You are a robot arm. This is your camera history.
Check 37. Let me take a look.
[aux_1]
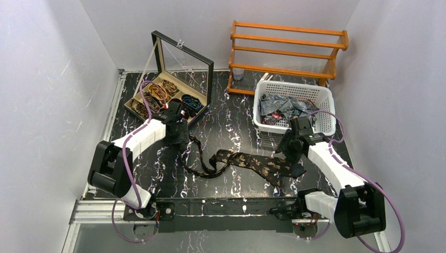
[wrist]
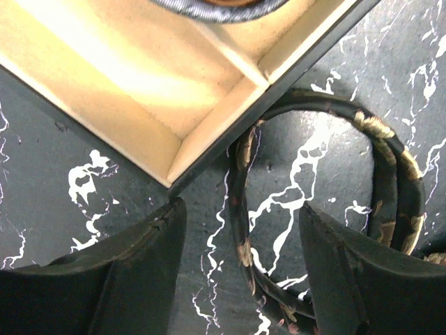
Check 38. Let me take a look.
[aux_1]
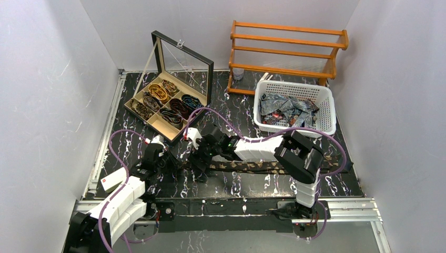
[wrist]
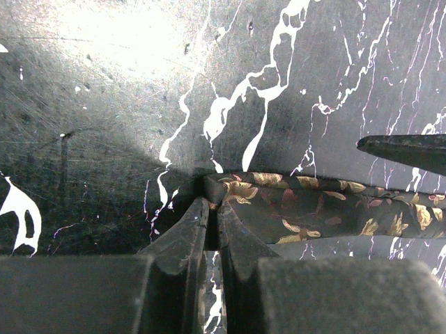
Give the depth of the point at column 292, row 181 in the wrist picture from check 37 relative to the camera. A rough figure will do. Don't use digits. seven inches
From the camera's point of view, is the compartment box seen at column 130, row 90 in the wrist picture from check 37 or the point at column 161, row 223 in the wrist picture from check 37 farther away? the compartment box seen at column 130, row 90 in the wrist picture from check 37
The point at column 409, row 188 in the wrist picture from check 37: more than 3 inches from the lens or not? yep
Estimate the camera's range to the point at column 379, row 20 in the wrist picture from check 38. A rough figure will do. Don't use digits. seven inches
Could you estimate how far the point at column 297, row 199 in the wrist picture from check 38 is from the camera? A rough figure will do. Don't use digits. seven inches
